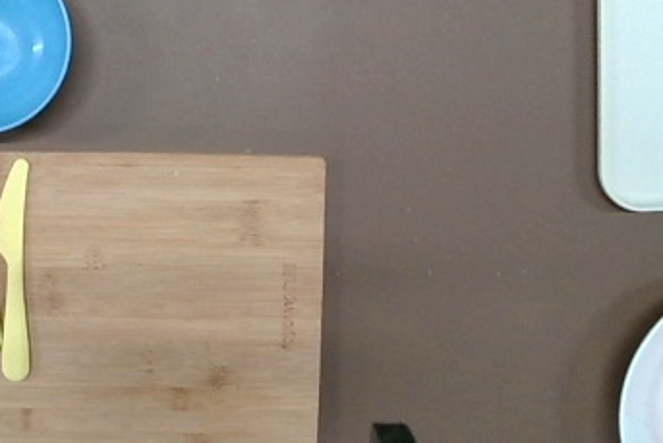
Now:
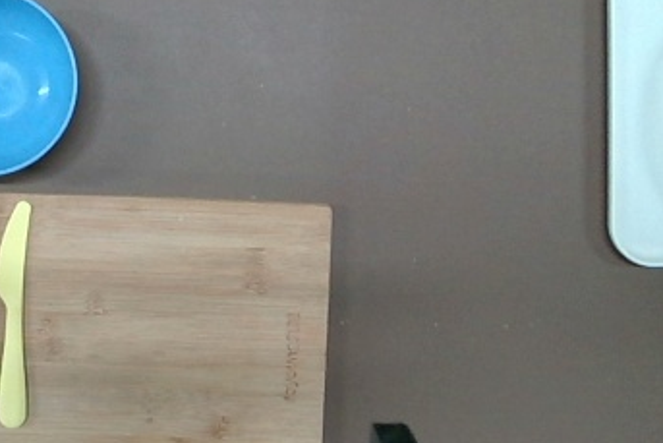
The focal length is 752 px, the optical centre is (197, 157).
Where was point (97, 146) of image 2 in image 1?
[92, 103]
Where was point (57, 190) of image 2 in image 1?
[53, 148]
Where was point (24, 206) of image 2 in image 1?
[21, 163]
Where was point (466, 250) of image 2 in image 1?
[459, 199]
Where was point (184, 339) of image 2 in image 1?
[182, 291]
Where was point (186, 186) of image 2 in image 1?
[181, 141]
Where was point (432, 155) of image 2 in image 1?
[424, 106]
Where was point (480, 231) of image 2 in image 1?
[472, 180]
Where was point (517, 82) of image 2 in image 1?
[507, 31]
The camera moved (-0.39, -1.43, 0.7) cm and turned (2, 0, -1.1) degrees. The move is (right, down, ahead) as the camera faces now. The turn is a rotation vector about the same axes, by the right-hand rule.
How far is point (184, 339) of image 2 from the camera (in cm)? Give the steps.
In image 1: (182, 291)
Lens distortion: small
Corrected for the turn = (182, 291) rotated by (-2, 0, 1.1) degrees = (179, 318)
Parallax in y = 318 - 339 = -21 px
Pixels from centre = 318 - 157 = 161 px
Depth = (focal length * move down - pixels from centre * move ahead) / parallax = (752 * (-1.43) - 161 * 0.7) / (-21) = (-1075.36 - 112.7) / (-21) = -1188.06 / (-21) = 56.6 cm
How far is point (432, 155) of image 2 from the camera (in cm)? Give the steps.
In image 1: (424, 106)
Lens distortion: small
Corrected for the turn = (424, 106) rotated by (-2, 0, 1.1) degrees = (424, 137)
Parallax in y = 137 - 155 = -18 px
Pixels from centre = 137 - 157 = -20 px
Depth = (focal length * move down - pixels from centre * move ahead) / parallax = (752 * (-1.43) - (-20) * 0.7) / (-18) = (-1075.36 - (-14)) / (-18) = -1061.36 / (-18) = 59.0 cm
